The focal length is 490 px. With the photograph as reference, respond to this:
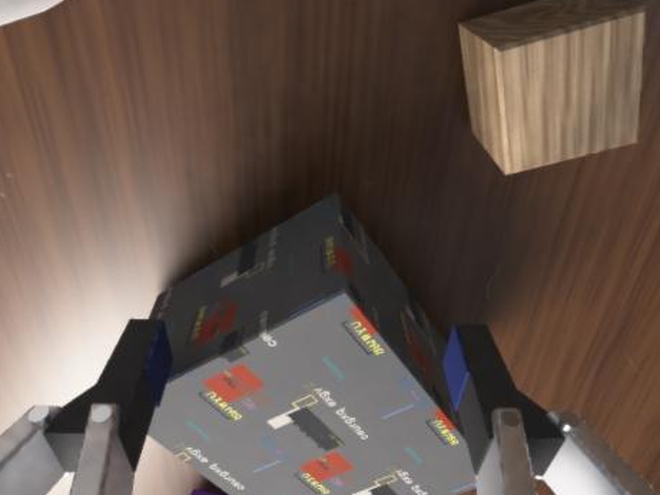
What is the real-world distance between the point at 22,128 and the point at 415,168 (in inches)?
5.60

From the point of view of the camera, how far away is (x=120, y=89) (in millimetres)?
162

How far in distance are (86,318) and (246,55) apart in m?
0.14

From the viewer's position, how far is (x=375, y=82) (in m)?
0.16

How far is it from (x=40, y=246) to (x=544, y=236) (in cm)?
20.6

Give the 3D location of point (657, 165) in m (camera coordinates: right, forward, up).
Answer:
(0.124, 0.185, 0.032)

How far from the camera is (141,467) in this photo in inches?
11.17

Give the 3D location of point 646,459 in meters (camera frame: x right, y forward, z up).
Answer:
(0.183, 0.295, -0.123)

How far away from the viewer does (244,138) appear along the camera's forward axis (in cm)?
17.3

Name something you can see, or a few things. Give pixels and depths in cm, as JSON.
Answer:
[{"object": "box", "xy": [309, 382], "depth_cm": 15.9}, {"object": "cube", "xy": [556, 77], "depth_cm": 12.7}]

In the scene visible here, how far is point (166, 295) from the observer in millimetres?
206

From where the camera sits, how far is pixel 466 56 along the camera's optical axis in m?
0.15

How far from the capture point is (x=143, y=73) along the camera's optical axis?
159 mm

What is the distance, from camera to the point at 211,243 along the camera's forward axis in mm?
199
